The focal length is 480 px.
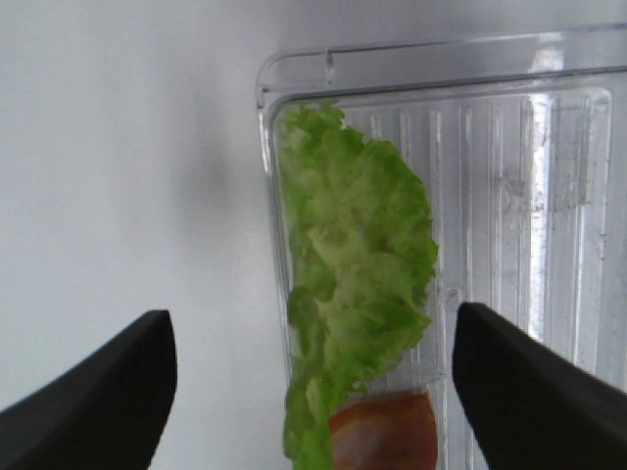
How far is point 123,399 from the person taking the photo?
9.1 cm

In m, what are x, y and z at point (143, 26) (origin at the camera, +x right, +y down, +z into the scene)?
(-0.059, -0.065, 0.170)

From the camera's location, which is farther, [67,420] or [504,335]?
[504,335]

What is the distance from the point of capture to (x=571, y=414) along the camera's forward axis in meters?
0.072

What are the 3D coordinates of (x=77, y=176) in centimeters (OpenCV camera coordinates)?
(-8.7, -1.4, 18.0)

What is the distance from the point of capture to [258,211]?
186 millimetres

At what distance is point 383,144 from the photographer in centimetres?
17.7

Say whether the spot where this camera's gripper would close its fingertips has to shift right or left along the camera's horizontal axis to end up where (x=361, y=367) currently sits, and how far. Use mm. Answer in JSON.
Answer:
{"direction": "right", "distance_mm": 20}

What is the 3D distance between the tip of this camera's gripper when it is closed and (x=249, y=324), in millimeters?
81

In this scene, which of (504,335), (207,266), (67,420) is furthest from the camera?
(207,266)

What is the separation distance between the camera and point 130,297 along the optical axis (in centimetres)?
19.2

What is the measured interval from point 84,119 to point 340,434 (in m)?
0.158

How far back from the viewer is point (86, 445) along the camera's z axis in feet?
0.249

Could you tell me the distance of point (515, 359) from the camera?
0.090m

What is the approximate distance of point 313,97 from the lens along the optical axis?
0.581 feet

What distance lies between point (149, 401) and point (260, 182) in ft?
0.319

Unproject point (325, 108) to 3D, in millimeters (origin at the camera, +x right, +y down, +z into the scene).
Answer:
(5, -36, 164)

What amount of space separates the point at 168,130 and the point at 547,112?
141 mm

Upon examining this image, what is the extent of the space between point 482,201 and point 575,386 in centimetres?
11.5

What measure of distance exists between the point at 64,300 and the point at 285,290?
0.086 metres

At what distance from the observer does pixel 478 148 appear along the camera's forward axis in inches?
7.25

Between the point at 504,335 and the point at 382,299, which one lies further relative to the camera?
the point at 382,299

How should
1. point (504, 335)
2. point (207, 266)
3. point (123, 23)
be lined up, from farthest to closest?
point (207, 266) → point (123, 23) → point (504, 335)

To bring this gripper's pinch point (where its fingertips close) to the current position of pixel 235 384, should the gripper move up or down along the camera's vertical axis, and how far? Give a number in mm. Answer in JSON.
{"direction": "down", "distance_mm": 39}

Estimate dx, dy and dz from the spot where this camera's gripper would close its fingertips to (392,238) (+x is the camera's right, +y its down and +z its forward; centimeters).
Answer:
(3.0, -2.2, 6.1)

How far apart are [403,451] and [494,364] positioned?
12.8 centimetres
